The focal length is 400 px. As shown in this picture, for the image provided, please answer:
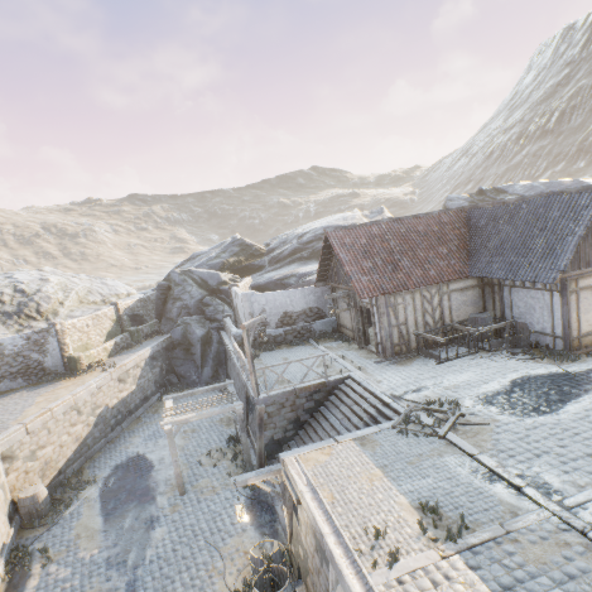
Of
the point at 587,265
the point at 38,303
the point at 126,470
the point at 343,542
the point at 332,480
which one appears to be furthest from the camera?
the point at 38,303

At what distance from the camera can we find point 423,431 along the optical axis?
1135 centimetres

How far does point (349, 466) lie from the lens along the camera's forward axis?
10.5 meters

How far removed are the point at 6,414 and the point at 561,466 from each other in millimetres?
21459

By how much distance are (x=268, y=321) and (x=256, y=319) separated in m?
7.16

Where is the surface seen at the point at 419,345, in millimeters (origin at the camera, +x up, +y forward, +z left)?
(-2217, 18212, -5519)

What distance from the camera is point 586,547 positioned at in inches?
281

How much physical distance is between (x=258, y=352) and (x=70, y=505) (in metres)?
10.7

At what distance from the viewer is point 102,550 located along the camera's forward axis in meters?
13.4

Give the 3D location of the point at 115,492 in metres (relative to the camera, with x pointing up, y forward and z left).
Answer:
(-8.23, 16.66, 7.55)

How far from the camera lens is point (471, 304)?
61.7 ft

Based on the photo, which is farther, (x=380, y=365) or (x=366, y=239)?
(x=366, y=239)

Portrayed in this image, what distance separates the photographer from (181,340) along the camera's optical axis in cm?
2899

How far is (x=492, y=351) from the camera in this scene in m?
16.8

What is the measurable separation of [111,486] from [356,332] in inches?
508

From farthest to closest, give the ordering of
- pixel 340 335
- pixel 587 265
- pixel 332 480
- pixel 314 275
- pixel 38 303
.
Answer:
1. pixel 38 303
2. pixel 314 275
3. pixel 340 335
4. pixel 587 265
5. pixel 332 480

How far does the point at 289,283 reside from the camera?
31.0 meters

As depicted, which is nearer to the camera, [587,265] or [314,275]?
[587,265]

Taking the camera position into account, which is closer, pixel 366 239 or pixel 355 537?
pixel 355 537

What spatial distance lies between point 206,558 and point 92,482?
808 centimetres

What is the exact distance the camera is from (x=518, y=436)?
10.7 meters

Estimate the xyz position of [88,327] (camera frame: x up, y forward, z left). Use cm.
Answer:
(-208, 2603, 1353)

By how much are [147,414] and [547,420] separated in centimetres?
2105
